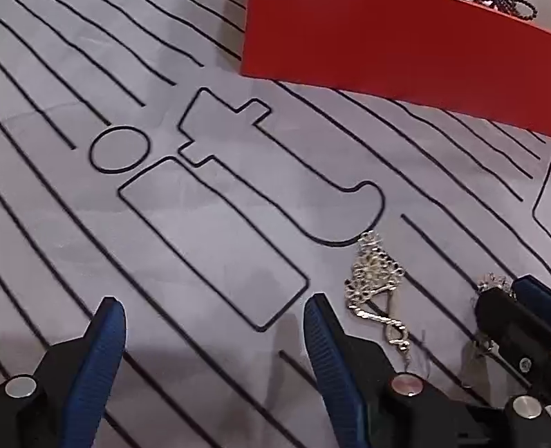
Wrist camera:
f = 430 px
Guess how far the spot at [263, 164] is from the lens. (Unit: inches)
The spot at [263, 164] sits about 6.8 in away.
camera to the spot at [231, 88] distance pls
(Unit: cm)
Around 18.9 cm.
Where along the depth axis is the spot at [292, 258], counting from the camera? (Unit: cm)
The depth is 15.5 cm.
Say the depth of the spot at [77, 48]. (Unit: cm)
Looks like 18.9 cm.
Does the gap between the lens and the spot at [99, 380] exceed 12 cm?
no
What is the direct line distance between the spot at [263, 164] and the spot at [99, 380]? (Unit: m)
0.109 m or so.
